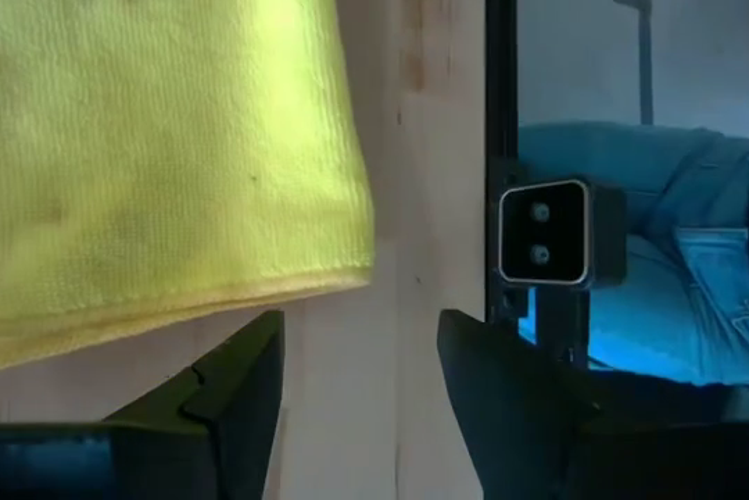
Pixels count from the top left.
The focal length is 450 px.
* **TCP lateral offset to the yellow towel near (125, 185) (millimetres):** 78 left
* **forward fingertip travel left to the yellow towel near (125, 185) (millimetres):** 51
